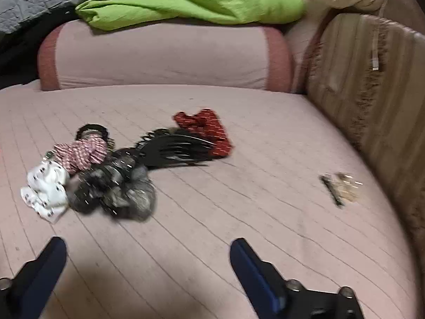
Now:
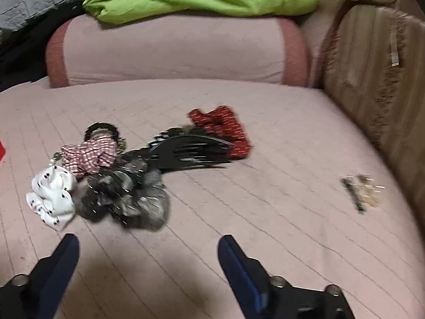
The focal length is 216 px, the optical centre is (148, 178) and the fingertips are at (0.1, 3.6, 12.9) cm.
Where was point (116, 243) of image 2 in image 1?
[106, 233]
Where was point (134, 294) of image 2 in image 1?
[124, 280]
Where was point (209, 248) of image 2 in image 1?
[194, 238]
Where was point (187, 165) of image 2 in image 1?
[172, 163]
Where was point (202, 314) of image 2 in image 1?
[189, 298]
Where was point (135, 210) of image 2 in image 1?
[124, 201]
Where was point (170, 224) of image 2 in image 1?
[156, 216]
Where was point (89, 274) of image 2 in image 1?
[81, 261]
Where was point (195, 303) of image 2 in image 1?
[183, 288]
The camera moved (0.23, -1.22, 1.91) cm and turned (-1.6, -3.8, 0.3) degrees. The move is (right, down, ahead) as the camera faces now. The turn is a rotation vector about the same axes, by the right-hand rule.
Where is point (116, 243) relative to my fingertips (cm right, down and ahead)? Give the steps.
Same point in image 1: (106, 233)
Lens distortion: small
Without the rotation = (106, 233) rotated by (1.6, 3.8, -0.3) degrees = (121, 226)
Shift in y = 226 - 243 = -17 px
Pixels from centre = 226 - 178 = 48 px
Depth = (focal length * move down - pixels from centre * move ahead) / shift = (216 * (-1.22) - 48 * 1.91) / (-17) = (-263.52 - 91.68) / (-17) = -355.2 / (-17) = 20.9 cm
Right of the camera ~ -3.2 cm
Down from the camera ~ 6.5 cm
Offset = (right, down, depth) - fingertips = (-3.2, 6.5, 20.9) - (0.1, 3.6, 12.9) = (-3.3, 2.9, 8.0) cm
Is that point where the fingertips would close? no
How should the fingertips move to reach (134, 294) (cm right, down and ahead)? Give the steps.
Same point in image 1: (124, 280)
Lens distortion: too large to triangulate
Estimated depth ~ 17.0 cm
Right of the camera ~ -1.3 cm
Down from the camera ~ 10.2 cm
Offset = (right, down, depth) - fingertips = (-1.3, 10.2, 17.0) - (0.1, 3.6, 12.9) = (-1.4, 6.6, 4.1) cm
Is that point where the fingertips would close? no
